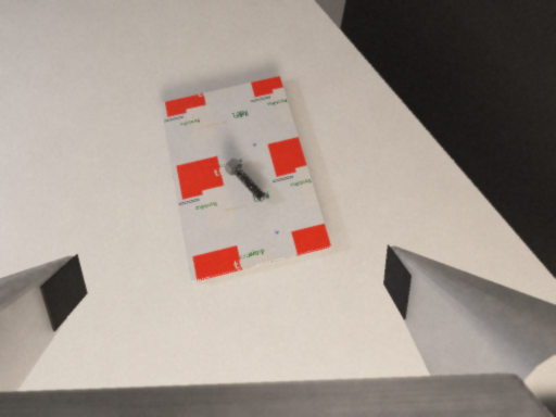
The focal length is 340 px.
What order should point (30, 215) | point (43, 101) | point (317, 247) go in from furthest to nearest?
point (43, 101), point (30, 215), point (317, 247)

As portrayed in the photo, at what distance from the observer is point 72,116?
1.320ft

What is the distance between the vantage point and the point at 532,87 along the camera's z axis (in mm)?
574

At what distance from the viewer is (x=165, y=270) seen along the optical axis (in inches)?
13.69

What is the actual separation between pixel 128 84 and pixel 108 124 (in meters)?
0.06

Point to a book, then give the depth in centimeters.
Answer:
[220, 199], 35.7 centimeters

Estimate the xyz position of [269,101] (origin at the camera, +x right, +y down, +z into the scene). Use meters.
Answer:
(-0.009, -0.122, 0.390)

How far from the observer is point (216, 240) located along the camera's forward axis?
34.4 centimetres

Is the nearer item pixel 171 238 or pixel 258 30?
pixel 171 238

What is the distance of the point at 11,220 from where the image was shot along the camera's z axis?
0.37 meters

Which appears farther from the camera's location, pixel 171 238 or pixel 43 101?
pixel 43 101

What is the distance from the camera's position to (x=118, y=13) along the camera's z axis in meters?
0.45

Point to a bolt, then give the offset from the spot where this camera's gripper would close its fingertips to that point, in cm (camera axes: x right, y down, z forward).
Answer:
(244, 178), offset (-2.0, -5.1, 23.6)

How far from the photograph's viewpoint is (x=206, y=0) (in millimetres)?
450

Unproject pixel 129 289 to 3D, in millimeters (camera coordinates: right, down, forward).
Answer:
(-149, 82, 343)

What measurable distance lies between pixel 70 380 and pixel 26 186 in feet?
0.70

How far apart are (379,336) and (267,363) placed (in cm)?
11.0

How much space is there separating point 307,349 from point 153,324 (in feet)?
0.50

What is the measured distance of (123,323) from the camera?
1.095ft
